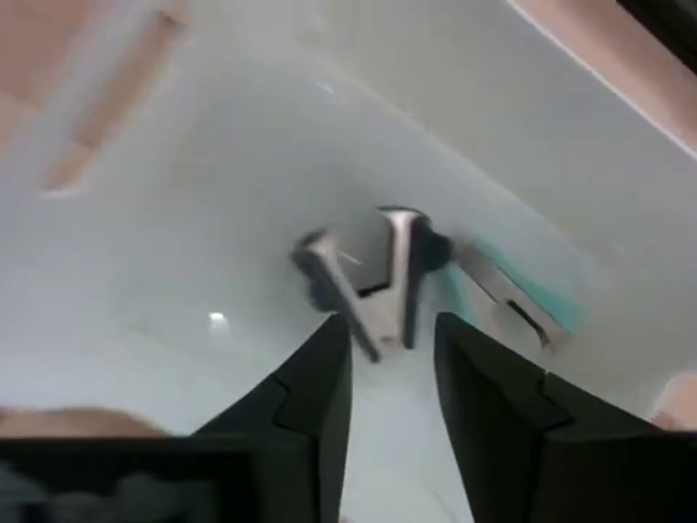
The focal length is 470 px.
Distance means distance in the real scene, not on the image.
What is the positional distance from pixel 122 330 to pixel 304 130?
101mm

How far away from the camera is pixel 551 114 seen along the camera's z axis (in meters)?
0.146

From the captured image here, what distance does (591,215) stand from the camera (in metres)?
0.187

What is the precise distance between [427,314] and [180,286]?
3.81 inches

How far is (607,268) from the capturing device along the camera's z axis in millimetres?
201

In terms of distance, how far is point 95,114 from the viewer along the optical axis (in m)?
0.171

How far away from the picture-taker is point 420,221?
0.173m

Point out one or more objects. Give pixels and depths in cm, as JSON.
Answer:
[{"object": "stapler remover", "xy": [386, 313], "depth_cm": 17.2}, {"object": "white bin", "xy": [113, 291], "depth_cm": 17.2}]

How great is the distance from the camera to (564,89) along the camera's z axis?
0.430ft

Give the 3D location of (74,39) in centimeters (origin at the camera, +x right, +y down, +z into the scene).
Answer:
(-9.8, -7.9, 16.9)

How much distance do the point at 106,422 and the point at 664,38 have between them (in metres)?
0.287

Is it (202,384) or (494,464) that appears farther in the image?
(202,384)

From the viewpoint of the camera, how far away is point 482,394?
0.249 feet

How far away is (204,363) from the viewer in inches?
7.04

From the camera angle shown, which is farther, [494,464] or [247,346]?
[247,346]

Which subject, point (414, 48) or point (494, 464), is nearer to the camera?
point (494, 464)

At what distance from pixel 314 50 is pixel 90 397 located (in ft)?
0.501

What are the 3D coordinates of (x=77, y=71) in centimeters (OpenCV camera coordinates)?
(-9.7, -6.8, 16.9)
